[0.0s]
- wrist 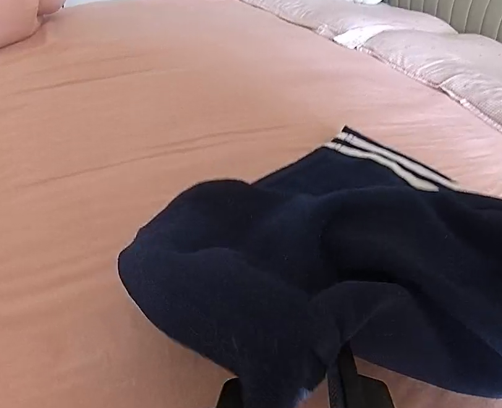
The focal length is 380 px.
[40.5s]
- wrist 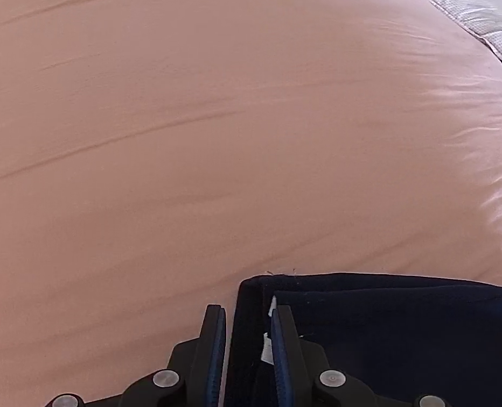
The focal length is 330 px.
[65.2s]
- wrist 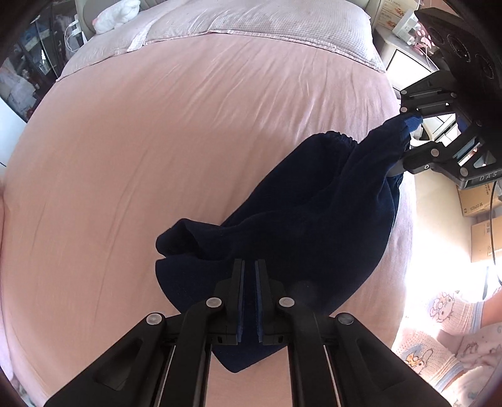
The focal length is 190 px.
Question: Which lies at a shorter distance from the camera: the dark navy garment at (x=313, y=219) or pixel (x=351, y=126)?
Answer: dark navy garment at (x=313, y=219)

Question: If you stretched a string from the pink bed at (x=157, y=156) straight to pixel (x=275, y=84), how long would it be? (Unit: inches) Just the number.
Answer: 7.8

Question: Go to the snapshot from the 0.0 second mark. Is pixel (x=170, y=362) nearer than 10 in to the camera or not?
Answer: Yes

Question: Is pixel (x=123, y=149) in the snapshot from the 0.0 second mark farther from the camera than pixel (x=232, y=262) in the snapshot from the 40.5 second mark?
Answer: Yes

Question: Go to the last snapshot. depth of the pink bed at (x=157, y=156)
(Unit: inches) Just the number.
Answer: 8.3

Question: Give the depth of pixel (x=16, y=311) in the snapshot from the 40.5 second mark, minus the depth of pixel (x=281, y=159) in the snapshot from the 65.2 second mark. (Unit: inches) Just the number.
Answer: -3.0

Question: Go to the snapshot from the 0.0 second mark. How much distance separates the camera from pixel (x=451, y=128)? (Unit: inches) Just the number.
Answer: 19.6

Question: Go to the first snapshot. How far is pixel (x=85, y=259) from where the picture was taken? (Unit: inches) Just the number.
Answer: 9.6

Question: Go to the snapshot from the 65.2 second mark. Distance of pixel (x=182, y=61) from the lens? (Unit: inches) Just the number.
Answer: 10.6

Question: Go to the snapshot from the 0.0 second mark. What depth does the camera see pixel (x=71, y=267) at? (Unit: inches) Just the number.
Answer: 9.3

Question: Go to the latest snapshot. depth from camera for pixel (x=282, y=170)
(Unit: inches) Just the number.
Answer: 7.6

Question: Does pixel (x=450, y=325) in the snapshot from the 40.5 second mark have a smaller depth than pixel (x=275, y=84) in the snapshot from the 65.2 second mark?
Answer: Yes

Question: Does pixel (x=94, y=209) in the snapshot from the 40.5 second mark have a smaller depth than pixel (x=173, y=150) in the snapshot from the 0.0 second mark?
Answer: Yes

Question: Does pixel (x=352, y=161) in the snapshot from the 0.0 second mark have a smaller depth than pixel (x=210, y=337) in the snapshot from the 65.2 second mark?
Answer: No

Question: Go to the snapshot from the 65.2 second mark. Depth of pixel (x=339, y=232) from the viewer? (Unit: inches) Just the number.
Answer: 5.6

